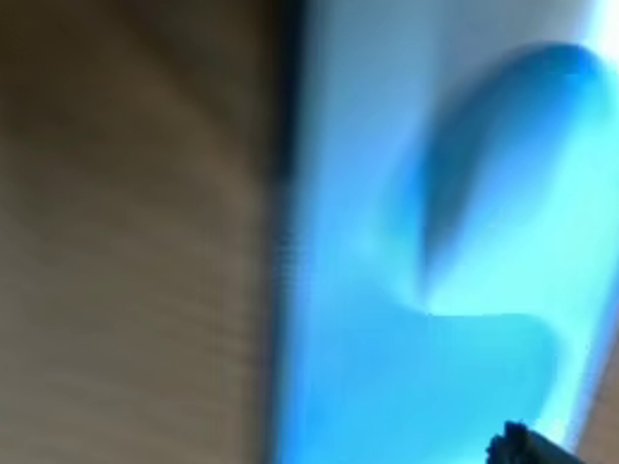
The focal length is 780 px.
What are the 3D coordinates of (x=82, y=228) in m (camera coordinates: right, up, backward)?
(-0.028, 0.000, -0.092)

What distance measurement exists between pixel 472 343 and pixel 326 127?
0.185 feet

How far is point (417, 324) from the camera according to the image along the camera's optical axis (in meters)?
0.125

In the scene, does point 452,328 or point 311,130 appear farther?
point 452,328

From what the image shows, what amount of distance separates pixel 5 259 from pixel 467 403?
8.9 cm

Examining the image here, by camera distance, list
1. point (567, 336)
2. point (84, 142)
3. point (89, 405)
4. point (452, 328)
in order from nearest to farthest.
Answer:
point (84, 142)
point (89, 405)
point (452, 328)
point (567, 336)

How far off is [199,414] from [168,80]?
0.057 meters

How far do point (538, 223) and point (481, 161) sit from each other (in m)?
0.021

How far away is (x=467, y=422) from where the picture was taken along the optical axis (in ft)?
0.487

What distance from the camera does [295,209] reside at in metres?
0.103

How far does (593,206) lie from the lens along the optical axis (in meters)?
0.136

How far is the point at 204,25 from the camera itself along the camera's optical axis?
0.087 metres

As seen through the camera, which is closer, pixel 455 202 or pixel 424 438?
pixel 455 202

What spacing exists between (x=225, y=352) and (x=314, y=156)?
0.036 meters

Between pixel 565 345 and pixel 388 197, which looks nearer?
pixel 388 197

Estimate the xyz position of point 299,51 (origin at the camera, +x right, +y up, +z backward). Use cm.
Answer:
(-0.1, 2.1, -9.2)

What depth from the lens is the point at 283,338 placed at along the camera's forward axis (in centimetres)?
11.6

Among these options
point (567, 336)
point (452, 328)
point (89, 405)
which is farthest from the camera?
point (567, 336)

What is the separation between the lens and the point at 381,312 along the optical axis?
0.119 meters

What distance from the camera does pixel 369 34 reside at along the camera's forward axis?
0.092 metres

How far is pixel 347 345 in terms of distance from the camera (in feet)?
0.393

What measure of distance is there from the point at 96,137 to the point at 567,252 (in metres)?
0.087

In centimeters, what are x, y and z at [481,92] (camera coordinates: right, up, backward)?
(2.2, 1.9, -10.7)
